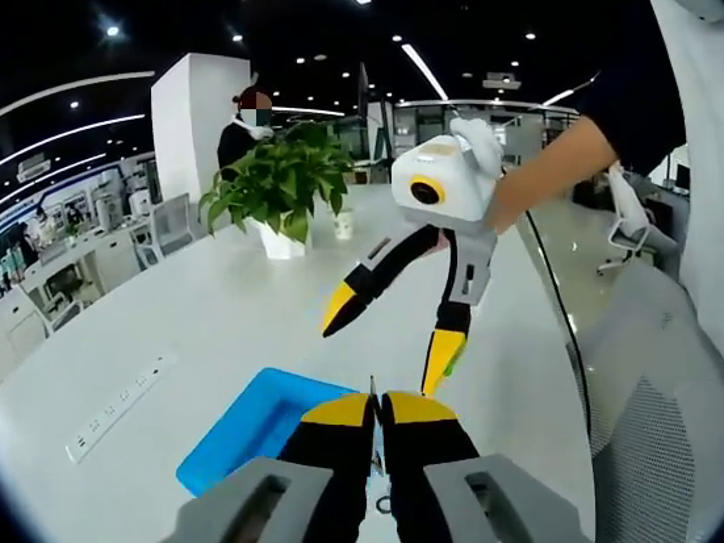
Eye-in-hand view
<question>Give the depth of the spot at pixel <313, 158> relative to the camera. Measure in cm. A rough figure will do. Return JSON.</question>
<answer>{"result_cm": 61}</answer>
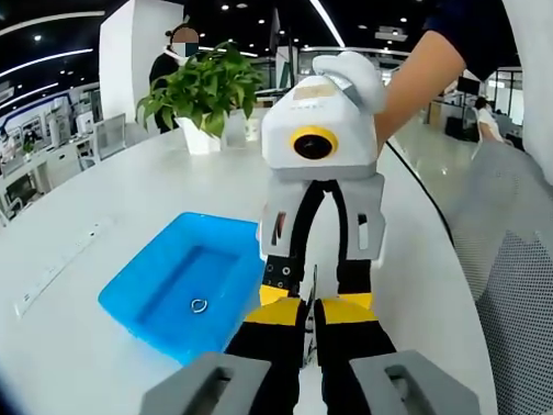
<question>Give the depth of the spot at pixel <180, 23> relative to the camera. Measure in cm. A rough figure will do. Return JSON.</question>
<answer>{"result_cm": 259}</answer>
